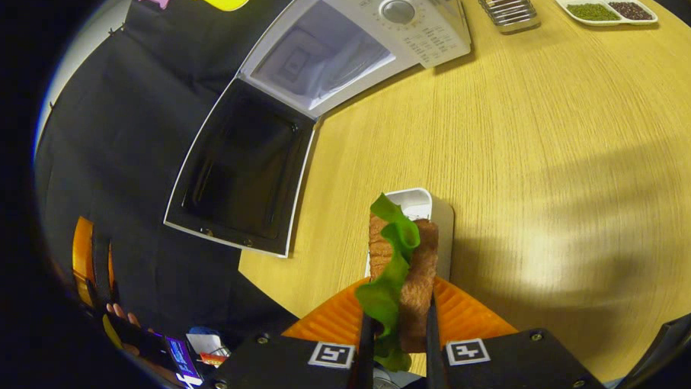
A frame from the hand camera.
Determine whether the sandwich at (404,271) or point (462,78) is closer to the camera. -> sandwich at (404,271)
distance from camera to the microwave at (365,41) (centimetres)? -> 32.3
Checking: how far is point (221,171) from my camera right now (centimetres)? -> 38.1
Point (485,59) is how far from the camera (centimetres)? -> 24.8
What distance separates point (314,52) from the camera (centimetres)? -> 36.2
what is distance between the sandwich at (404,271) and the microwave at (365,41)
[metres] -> 0.382
